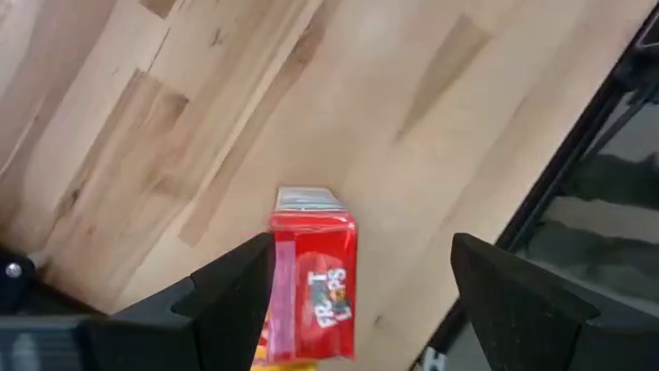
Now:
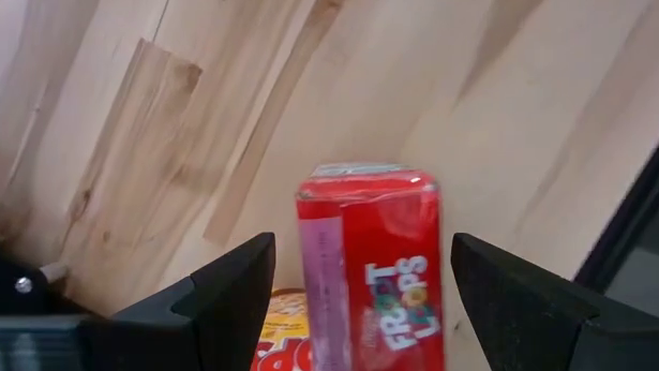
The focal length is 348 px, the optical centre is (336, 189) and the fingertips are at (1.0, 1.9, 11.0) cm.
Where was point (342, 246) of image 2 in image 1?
[294, 260]
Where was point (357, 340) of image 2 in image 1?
[299, 320]
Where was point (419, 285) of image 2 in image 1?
[340, 287]
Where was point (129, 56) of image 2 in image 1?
[125, 81]
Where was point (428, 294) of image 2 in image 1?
[345, 293]
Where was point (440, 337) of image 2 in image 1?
[352, 320]
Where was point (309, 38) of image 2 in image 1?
[280, 85]
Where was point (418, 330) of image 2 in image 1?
[338, 315]
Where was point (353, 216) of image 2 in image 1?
[302, 241]
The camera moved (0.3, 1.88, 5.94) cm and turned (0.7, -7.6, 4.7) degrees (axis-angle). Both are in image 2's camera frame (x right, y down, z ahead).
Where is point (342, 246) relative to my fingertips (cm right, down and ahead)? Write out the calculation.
In image 1: (294, 260)
Lens distortion: small, but the parallax is too slight for a reliable depth
Depth by eye ≈ 10.6 cm
Right of the camera = (x - centre x) · depth / focal length = (342 - 336) · 10.6 / 348 = 0.2 cm
Down from the camera = (y - centre y) · depth / focal length = (246 - 189) · 10.6 / 348 = 1.7 cm
From the fingertips = (right, down, depth) - fingertips = (0.2, 1.7, 10.6) - (1.0, 1.9, 11.0) = (-0.8, -0.2, -0.4) cm
Between the fingers? yes
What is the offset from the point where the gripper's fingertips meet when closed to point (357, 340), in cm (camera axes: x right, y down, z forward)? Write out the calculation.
In image 1: (299, 320)
Lens distortion: small
With the camera's turn undone = (299, 320) rotated by (-0.7, 7.6, -4.7) degrees = (356, 325)
Disparity in y = 325 - 340 = -15 px
Pixels from centre = 325 - 189 = 136 px
Depth = (focal length · move down - pixels from centre · move ahead) / disparity = (348 · 1.88 - 136 · 5.94) / (-15) = (654.24 - 807.84) / (-15) = -153.6 / (-15) = 10.2 cm
Right of the camera = (x - centre x) · depth / focal length = (357 - 336) · 10.2 / 348 = 0.6 cm
Down from the camera = (y - centre y) · depth / focal length = (340 - 189) · 10.2 / 348 = 4.4 cm
From the fingertips = (right, down, depth) - fingertips = (0.6, 4.4, 10.2) - (1.0, 1.9, 11.0) = (-0.4, 2.5, -0.8) cm
Between the fingers? no
